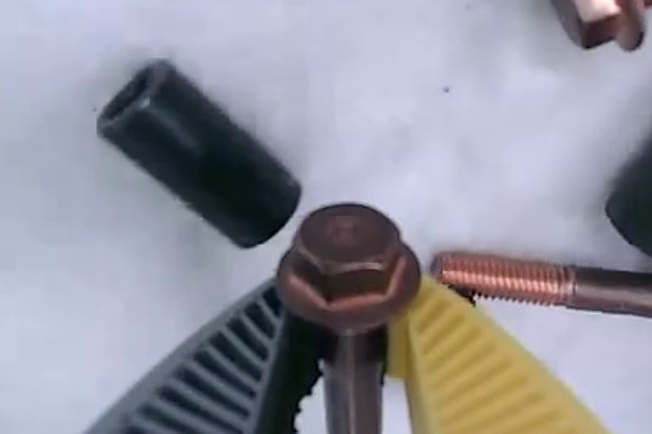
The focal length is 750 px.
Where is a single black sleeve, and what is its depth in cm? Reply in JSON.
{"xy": [200, 150], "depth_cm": 12.5}
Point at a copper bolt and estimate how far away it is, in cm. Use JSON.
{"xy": [348, 260], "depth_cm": 10.7}
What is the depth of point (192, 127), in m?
0.125
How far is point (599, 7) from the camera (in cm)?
11.2
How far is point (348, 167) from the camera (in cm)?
14.6
